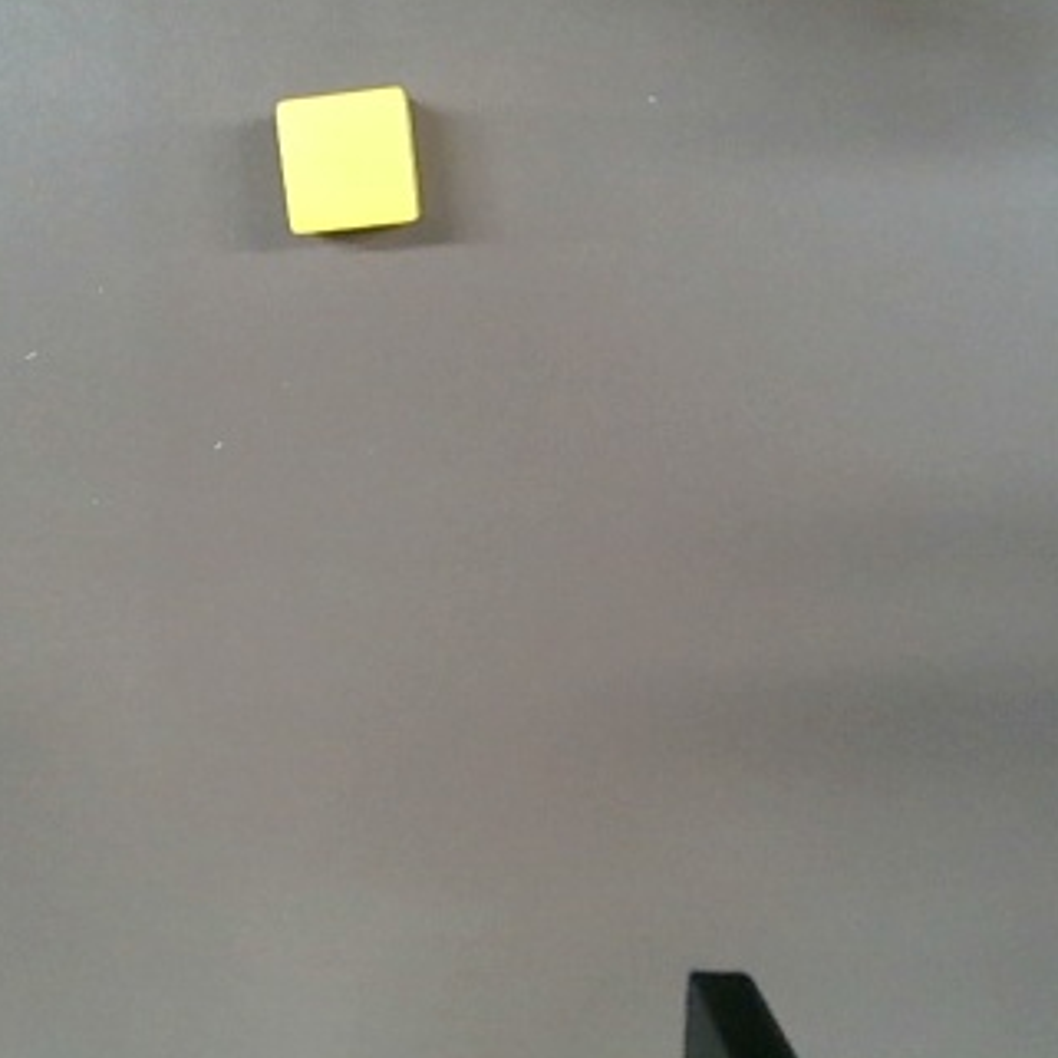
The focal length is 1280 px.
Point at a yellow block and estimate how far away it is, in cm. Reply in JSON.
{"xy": [351, 179], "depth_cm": 48.7}
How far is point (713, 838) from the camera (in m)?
0.607
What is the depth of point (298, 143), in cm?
48.6
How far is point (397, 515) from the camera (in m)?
0.571
